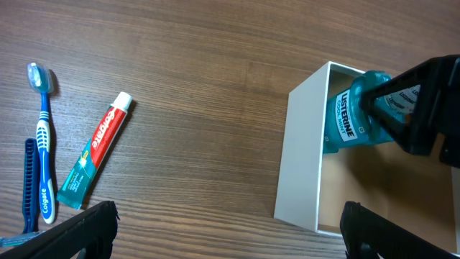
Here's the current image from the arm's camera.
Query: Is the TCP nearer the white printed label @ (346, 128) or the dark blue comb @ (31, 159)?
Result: the white printed label
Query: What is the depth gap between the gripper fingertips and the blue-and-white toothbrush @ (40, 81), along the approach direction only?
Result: roughly 20 centimetres
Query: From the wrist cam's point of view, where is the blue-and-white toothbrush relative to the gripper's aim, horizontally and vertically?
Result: left by 22 centimetres, then up by 0 centimetres
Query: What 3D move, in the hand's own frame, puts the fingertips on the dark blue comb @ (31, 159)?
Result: left by 23 centimetres, then down by 7 centimetres, then forward by 15 centimetres
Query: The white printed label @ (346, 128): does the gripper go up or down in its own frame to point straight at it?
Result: down
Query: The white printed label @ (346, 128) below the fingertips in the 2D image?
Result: no
